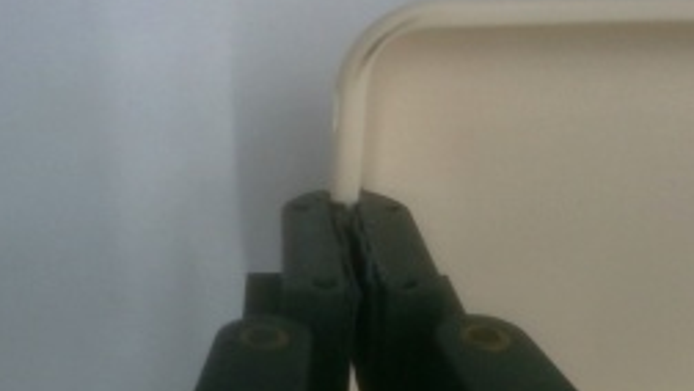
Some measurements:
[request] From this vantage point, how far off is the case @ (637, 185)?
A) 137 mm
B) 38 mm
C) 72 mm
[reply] A)
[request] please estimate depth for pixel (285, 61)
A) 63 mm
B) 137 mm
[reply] B)
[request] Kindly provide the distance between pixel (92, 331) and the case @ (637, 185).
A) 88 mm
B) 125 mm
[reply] B)
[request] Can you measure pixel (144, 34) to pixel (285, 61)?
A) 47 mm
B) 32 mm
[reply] B)
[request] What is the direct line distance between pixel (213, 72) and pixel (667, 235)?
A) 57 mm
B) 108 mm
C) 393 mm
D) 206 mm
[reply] B)
